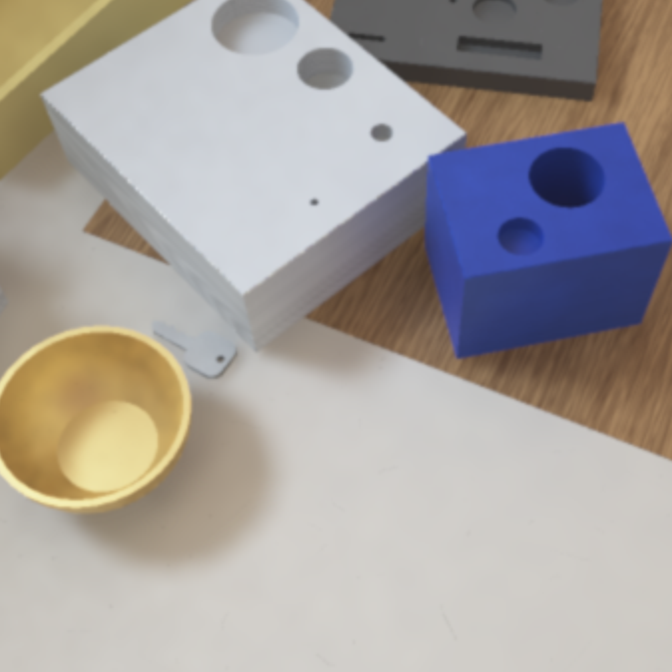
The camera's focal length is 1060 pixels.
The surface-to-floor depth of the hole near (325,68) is 0.017 m.
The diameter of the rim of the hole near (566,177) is 0.034 m.
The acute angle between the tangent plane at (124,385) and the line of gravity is 44°.
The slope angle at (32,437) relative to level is 52°.
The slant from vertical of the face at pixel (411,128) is 90°.
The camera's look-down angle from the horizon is 59°.
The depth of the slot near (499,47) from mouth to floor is 0.006 m.
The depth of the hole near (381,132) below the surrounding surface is 0.010 m.
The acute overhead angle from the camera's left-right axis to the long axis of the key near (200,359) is 33°.
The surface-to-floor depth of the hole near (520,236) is 0.008 m.
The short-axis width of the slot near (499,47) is 0.012 m.
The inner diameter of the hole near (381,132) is 0.011 m.
